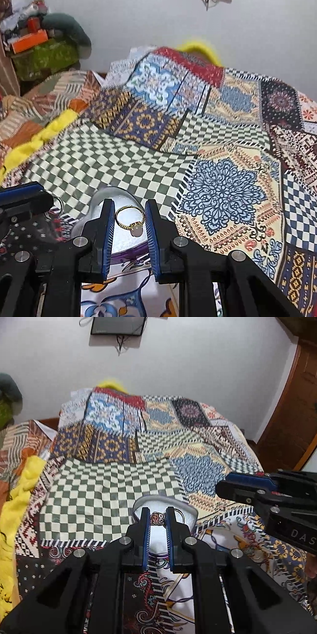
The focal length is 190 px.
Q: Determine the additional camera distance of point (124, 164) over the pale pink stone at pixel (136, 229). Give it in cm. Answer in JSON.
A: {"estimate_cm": 10.4}
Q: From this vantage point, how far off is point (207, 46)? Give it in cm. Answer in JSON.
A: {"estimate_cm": 107.0}
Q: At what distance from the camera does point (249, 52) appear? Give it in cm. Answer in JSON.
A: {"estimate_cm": 98.3}
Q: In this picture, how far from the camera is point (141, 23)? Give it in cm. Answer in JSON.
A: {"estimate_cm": 108.1}
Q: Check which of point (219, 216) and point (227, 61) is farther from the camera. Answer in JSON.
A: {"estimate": "point (227, 61)"}
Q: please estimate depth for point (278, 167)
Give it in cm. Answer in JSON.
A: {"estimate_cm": 30.9}
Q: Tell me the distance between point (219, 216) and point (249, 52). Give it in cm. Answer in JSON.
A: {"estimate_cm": 117.4}
